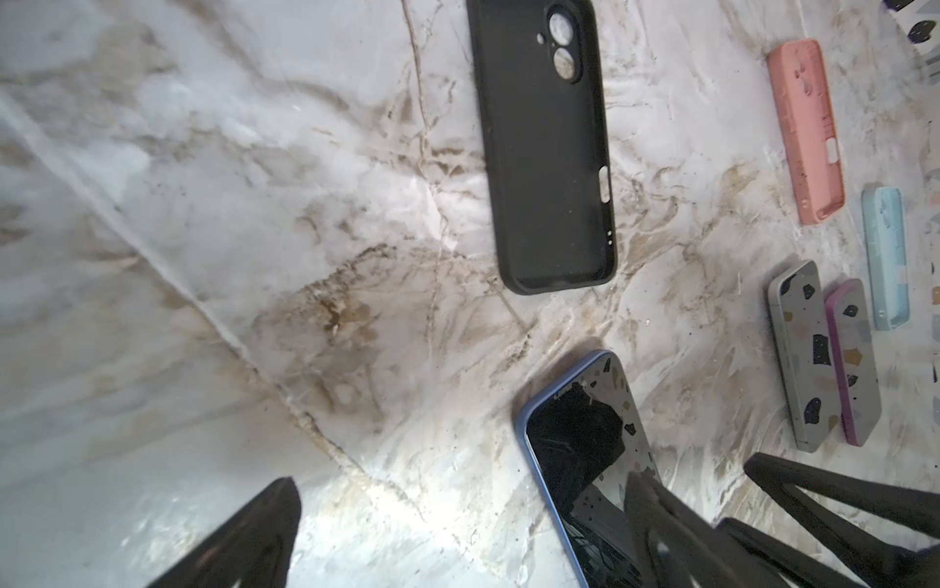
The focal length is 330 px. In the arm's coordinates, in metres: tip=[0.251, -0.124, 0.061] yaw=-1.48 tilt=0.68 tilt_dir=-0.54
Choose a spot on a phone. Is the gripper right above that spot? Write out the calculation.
Phone: at (579, 427)
Where the gripper would land: (405, 444)
Error right in the picture: about 0.088 m
Error up in the picture: about -0.001 m
Picture right, in the arm's axes = (cos(yaw), sin(yaw)) = (cos(-1.48), sin(-1.48)) = (0.091, -0.996)
Picture up, in the arm's axes = (-sin(yaw), cos(yaw)) = (0.996, 0.091)
Move = error right * picture right + error up * picture up = 0.088 * (0.091, -0.996) + (-0.001) * (0.996, 0.091) = (0.007, -0.088) m
New position = tip + move = (0.251, -0.124) + (0.007, -0.088) = (0.258, -0.212) m
Distance to move = sqrt(0.007^2 + (-0.088)^2) = 0.088 m
Lined up (within 0.02 m)? 0.088 >= 0.02, so no
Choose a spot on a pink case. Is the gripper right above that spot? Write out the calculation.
Pink case: at (798, 68)
Where the gripper would land: (405, 444)
Error right in the picture: about 0.350 m
Error up in the picture: about 0.265 m
Picture right, in the arm's axes = (cos(yaw), sin(yaw)) = (cos(-1.48), sin(-1.48)) = (0.091, -0.996)
Picture up, in the arm's axes = (-sin(yaw), cos(yaw)) = (0.996, 0.091)
Move = error right * picture right + error up * picture up = 0.350 * (0.091, -0.996) + 0.265 * (0.996, 0.091) = (0.296, -0.324) m
New position = tip + move = (0.251, -0.124) + (0.296, -0.324) = (0.547, -0.448) m
Distance to move = sqrt(0.296^2 + (-0.324)^2) = 0.439 m
Lined up (within 0.02 m)? 0.439 >= 0.02, so no
